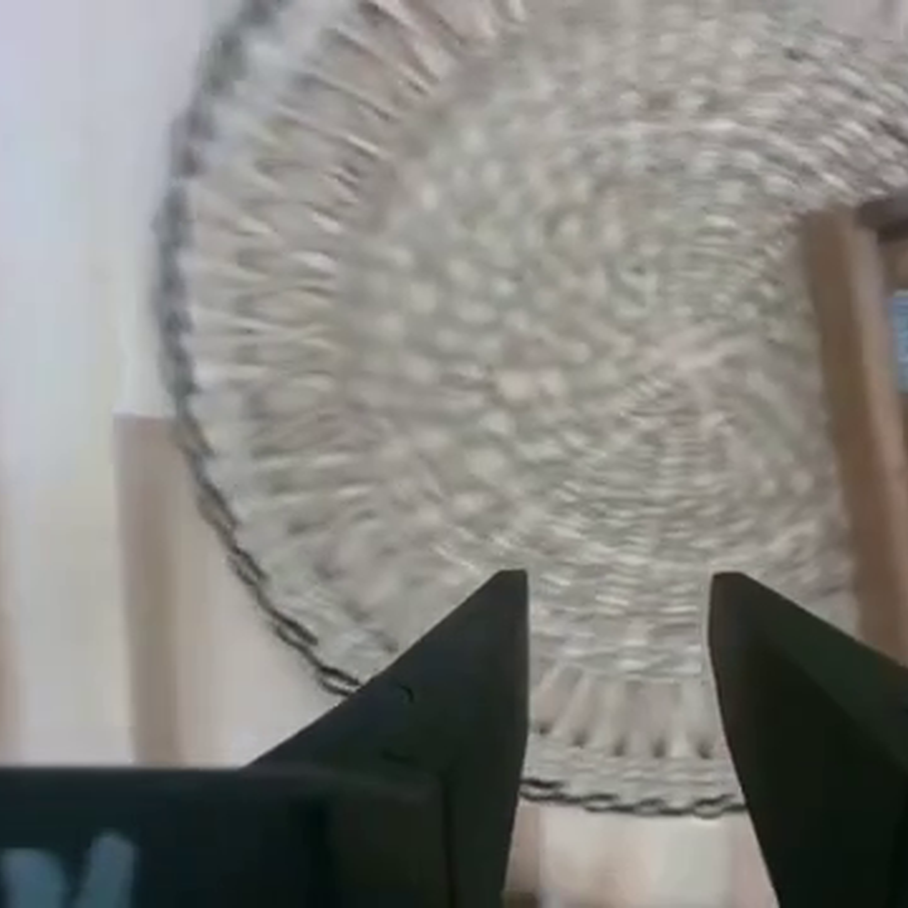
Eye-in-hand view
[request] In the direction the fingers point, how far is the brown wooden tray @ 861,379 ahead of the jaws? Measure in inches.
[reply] Close to 5.8 in.
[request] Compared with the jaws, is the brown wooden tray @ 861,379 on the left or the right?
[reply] Right, I think.
